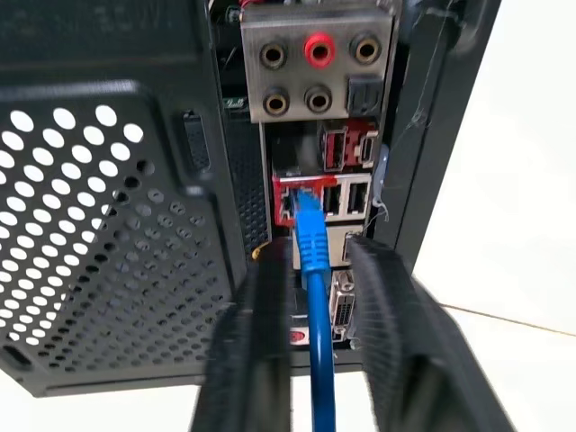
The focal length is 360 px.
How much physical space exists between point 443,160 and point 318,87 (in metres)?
0.049

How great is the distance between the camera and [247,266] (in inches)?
5.43

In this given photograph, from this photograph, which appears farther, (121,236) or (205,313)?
(205,313)

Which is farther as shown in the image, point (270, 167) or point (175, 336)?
point (175, 336)

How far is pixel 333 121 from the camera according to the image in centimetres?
10.5

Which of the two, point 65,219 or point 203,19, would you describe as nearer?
point 203,19

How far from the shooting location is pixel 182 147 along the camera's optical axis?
0.104 m

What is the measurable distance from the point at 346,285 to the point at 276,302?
82 millimetres

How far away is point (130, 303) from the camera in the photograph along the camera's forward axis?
14.3 cm

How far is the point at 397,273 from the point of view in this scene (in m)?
0.074

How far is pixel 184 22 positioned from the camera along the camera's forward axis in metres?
0.083

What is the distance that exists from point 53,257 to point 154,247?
3.5 cm

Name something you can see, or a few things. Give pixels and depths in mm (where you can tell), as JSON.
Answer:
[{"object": "port", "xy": [291, 204], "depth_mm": 120}, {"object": "blue ethernet cable", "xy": [318, 359]}]

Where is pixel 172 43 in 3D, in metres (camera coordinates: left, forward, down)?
(0.027, 0.086, -0.042)

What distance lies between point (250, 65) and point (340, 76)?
0.024 meters

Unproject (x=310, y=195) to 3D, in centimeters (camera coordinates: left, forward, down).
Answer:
(-0.9, 11.8, -0.7)

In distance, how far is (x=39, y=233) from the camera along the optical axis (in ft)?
0.382

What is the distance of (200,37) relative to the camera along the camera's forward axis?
86mm
